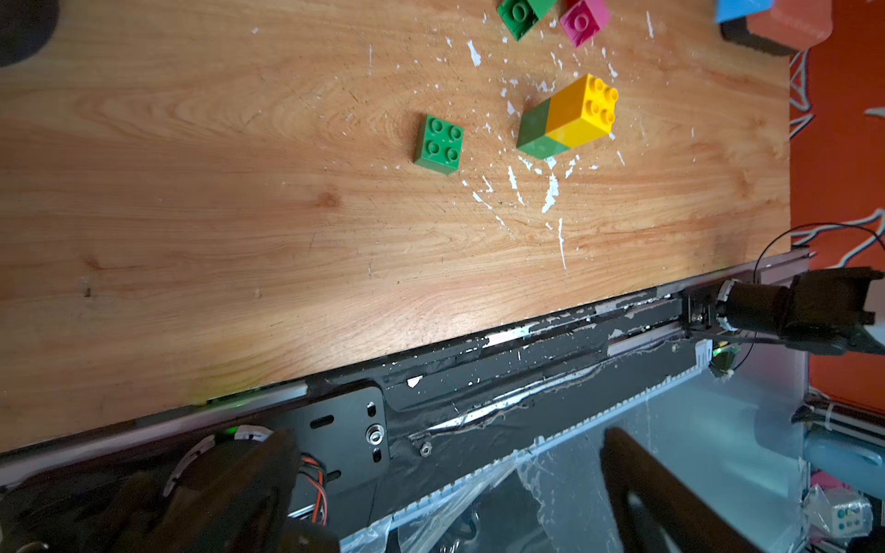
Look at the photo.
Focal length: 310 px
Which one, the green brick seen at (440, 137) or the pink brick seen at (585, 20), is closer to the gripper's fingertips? green brick
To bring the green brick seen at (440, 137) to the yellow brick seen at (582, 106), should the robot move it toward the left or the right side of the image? right
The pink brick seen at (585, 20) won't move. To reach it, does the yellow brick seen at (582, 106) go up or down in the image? up
